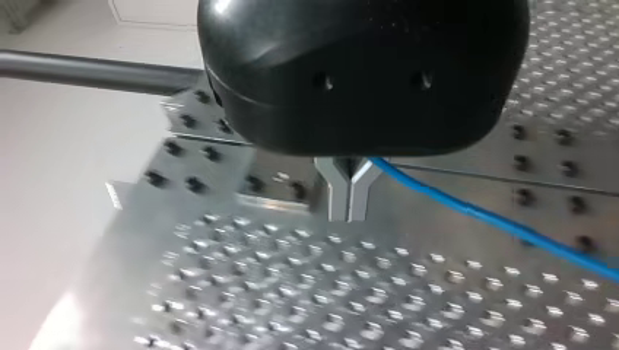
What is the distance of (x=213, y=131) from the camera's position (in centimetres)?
33.5

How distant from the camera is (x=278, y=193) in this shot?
28.8cm

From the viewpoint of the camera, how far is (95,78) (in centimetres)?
44.9

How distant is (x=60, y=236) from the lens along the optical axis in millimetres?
1115

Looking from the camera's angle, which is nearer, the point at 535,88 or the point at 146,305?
the point at 146,305

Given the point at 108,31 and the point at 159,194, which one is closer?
the point at 159,194

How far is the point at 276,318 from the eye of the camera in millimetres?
237

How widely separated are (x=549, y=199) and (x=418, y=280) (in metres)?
0.105

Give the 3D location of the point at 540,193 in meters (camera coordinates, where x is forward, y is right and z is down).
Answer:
(0.282, 0.143, 0.003)

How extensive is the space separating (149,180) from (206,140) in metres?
0.052

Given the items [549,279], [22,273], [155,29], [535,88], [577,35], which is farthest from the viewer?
[155,29]

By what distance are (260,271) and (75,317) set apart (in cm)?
10.3

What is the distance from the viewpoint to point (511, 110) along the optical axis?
33.5 centimetres

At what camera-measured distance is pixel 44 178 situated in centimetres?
124.5

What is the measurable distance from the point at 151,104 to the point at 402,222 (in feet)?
4.332

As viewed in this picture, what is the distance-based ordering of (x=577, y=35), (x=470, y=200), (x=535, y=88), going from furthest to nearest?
(x=577, y=35) > (x=535, y=88) > (x=470, y=200)

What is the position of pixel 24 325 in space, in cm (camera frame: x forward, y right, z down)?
(97.1, -63.6, 30.1)

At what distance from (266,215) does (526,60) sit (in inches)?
10.22

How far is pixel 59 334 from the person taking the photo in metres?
0.239

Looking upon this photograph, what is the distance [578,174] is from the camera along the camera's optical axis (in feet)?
0.951

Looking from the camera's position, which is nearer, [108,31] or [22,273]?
[22,273]

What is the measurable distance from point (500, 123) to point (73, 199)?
1.168m

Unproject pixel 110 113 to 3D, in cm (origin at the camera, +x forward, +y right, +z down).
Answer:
(140.6, -64.5, -24.0)
